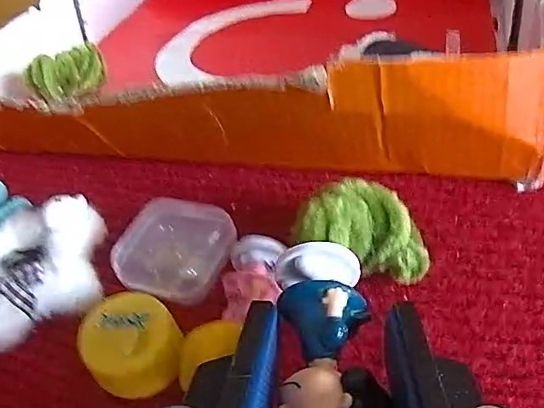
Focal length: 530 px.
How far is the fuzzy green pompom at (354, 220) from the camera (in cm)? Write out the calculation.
Real span ≈ 3.7 cm
Edge pixels: (308, 201), (426, 250)
Apparent span = √((426 − 308)² + (250 − 201)²) = 128 px
Distance = focal length × real span / apparent span = 530 × 3.7 / 128 = 15.3 cm
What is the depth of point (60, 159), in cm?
22.4
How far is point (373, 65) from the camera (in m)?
0.148
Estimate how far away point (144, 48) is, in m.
0.307
